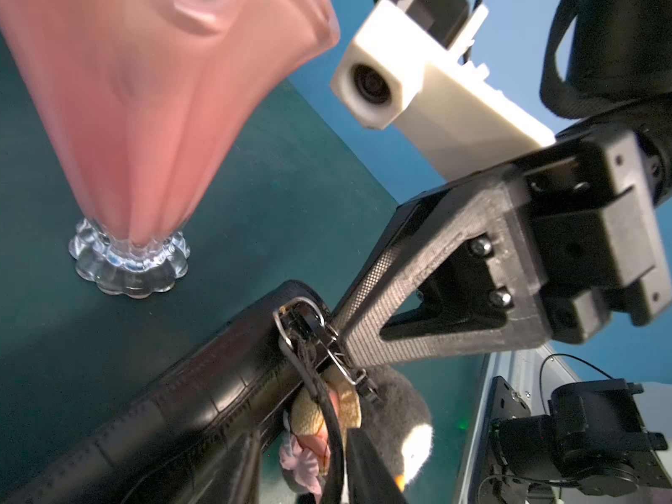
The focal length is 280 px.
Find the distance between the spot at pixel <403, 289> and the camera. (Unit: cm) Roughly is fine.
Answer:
About 11 centimetres.
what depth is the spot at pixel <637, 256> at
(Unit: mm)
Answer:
Looks like 102 millimetres.
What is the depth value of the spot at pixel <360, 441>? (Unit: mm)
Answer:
It's roughly 80 millimetres from the lens.
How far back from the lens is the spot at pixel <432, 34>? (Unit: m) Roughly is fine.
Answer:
About 0.10 metres.
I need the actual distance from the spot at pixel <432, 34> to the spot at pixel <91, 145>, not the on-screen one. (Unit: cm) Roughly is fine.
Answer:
Estimated: 14 centimetres.
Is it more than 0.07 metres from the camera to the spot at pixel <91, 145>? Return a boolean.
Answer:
true
